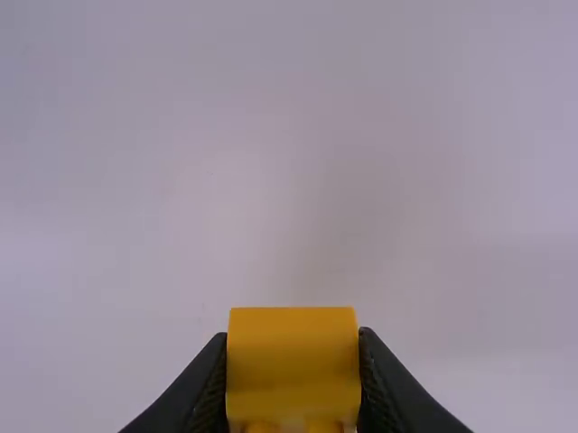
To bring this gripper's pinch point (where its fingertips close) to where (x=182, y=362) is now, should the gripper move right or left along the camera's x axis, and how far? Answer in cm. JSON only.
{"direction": "left", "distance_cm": 5.7}

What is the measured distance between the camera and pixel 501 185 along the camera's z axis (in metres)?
0.161

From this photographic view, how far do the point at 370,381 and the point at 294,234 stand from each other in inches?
3.91

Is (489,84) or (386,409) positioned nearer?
(386,409)

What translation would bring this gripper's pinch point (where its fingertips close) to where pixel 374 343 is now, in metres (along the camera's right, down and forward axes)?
(0.019, -0.006, -0.013)

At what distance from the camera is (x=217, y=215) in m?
0.172

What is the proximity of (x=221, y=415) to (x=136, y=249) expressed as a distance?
11.6 cm

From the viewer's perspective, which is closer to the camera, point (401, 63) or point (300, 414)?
point (300, 414)

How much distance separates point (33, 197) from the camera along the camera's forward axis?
177 millimetres

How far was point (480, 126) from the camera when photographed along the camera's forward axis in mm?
158

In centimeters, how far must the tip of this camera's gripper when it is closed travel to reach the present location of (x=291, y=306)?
8.2

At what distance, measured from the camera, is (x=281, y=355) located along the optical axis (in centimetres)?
8.5

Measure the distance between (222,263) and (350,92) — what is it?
0.333 ft

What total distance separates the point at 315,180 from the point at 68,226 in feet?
0.417

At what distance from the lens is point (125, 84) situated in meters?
0.166

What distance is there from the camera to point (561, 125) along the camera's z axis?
6.14 inches

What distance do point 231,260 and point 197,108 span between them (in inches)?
2.92

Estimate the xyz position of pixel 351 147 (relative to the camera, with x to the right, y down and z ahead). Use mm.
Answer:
(28, -34, 164)

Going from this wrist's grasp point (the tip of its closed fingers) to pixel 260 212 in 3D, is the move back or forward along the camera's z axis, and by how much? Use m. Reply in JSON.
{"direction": "forward", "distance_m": 0.076}

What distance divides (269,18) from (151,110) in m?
0.069

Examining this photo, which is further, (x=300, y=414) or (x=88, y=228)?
(x=88, y=228)

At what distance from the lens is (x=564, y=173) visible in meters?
0.159

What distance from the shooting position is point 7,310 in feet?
0.616

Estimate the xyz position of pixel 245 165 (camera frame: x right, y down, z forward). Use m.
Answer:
(-0.021, -0.026, 0.168)

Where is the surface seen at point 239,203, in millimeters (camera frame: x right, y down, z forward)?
(-24, -8, 171)

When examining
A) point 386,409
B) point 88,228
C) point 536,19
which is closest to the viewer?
point 386,409

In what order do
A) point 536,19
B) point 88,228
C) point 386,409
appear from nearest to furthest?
point 386,409 → point 536,19 → point 88,228
